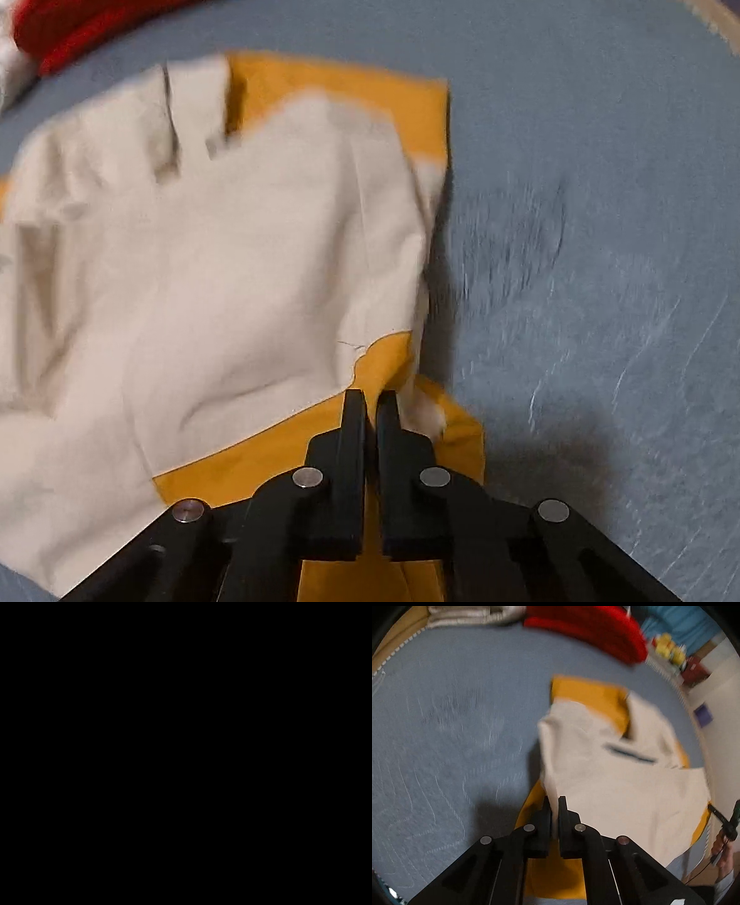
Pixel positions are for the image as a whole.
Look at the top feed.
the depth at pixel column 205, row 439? 173 millimetres.
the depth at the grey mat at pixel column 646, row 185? 230 millimetres.
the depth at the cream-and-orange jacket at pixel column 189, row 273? 206 millimetres.
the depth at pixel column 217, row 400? 179 millimetres.
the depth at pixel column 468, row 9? 366 millimetres.
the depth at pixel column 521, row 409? 184 millimetres.
